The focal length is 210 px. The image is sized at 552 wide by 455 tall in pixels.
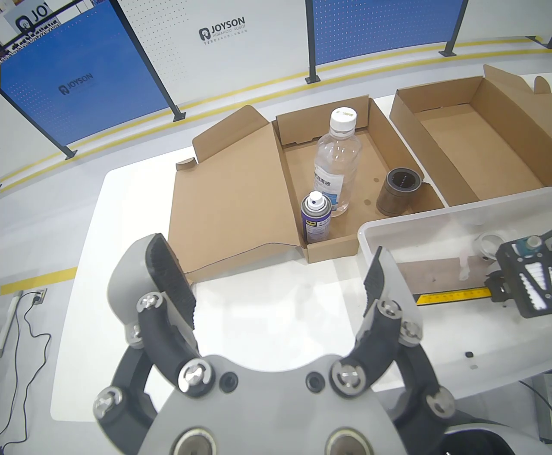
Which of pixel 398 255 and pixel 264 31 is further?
pixel 264 31

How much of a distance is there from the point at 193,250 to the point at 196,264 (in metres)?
0.03

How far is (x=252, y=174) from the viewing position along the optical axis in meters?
0.41

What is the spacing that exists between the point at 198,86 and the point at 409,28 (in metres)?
2.17

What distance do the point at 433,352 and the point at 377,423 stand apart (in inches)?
12.24

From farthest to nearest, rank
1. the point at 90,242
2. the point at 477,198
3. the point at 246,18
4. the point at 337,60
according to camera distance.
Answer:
the point at 337,60 → the point at 246,18 → the point at 90,242 → the point at 477,198

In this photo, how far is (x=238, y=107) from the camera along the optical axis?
2.12 metres

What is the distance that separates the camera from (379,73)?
77.44 inches

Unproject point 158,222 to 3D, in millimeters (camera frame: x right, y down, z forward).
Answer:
(-256, -30, 463)

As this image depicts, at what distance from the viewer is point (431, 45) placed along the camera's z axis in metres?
1.97

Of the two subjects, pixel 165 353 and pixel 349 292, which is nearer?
pixel 165 353

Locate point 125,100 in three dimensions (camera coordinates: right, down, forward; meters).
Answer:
(-1.562, -1.450, 2.090)

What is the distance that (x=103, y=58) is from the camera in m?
1.72

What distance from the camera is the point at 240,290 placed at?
357 mm

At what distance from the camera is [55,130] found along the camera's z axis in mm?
2214

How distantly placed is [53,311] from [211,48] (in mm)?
2527

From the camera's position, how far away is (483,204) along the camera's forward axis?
0.817 ft

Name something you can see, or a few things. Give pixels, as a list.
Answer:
- socket block (39,295)
